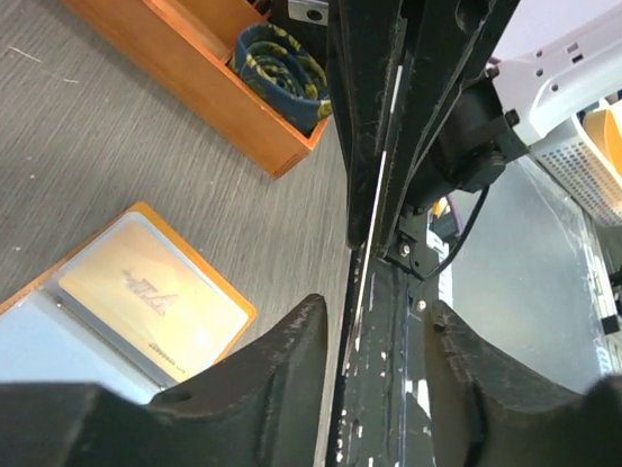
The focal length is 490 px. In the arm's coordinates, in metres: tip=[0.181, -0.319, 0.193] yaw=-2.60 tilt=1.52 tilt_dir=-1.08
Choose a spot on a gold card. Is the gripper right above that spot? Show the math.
Gold card: pixel (180, 315)
Where the gripper would land: (152, 426)
Offset right in the picture ≈ -0.006 m (measured in the arm's xy plane; from this camera angle, the point appears right of the landing spot)
Offset up in the picture ≈ 0.057 m
Picture right, in the arm's axes = (cos(yaw), sin(yaw)) = (cos(-2.60), sin(-2.60)) = (-0.857, -0.516)
Picture up, in the arm's axes = (-sin(yaw), cos(yaw)) = (0.516, -0.857)
Move = offset right × picture right + offset up × picture up = -0.006 × (-0.857, -0.516) + 0.057 × (0.516, -0.857) = (0.035, -0.046) m
Goal = tip + move = (0.181, -0.319) + (0.035, -0.046) = (0.216, -0.365) m
Distance to move = √(0.035² + (-0.046)²) = 0.058 m
Lined up (within 0.02 m)? 0.058 ≥ 0.02, so no
